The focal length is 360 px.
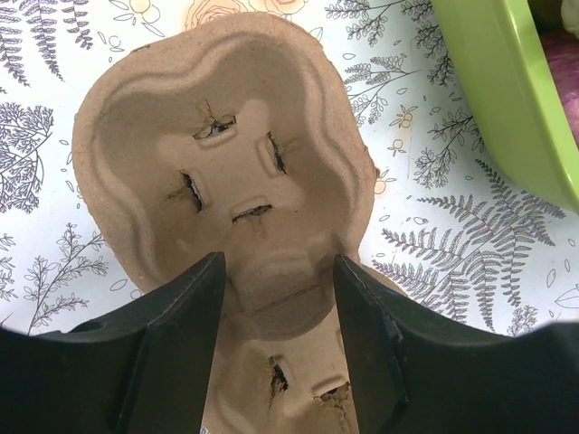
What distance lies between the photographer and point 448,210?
0.218 metres

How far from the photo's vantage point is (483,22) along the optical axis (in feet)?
0.475

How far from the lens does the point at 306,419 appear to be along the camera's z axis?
0.591ft

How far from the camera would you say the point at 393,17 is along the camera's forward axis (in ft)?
0.659

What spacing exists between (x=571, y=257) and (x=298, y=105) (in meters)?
0.214

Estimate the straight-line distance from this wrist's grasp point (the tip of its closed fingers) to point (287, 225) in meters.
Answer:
0.019

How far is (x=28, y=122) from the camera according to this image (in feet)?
0.627

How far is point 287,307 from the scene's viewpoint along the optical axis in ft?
0.474

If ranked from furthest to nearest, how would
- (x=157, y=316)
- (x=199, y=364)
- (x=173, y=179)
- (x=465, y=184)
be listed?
1. (x=465, y=184)
2. (x=173, y=179)
3. (x=199, y=364)
4. (x=157, y=316)

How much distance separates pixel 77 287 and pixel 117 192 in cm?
10.4

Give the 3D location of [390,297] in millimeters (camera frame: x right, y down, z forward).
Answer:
(29, 21, 96)

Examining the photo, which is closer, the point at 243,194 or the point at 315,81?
the point at 315,81

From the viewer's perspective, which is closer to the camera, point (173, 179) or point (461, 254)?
point (173, 179)

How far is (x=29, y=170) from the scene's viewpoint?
0.194 metres

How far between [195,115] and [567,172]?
0.151 metres

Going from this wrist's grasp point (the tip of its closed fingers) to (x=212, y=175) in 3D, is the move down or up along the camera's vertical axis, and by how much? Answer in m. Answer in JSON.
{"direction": "up", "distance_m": 0.039}

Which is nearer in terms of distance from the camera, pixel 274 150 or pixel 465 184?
pixel 274 150

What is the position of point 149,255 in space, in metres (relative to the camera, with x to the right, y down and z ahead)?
(-0.052, 0.014, 0.139)

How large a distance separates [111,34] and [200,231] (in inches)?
4.73

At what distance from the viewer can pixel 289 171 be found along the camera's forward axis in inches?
6.55

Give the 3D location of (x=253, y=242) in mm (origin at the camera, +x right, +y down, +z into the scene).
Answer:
(-13, 10, 158)

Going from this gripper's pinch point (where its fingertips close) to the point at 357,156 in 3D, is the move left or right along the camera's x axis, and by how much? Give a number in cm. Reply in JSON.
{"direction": "right", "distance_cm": 3.0}

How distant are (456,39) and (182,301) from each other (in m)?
0.183

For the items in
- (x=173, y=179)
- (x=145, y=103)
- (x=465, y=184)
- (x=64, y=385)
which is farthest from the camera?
(x=465, y=184)

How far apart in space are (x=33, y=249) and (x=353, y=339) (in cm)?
18.6

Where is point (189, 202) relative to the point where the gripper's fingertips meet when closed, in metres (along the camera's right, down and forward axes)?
(-0.042, -0.026, 0.018)

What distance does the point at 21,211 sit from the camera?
196 mm
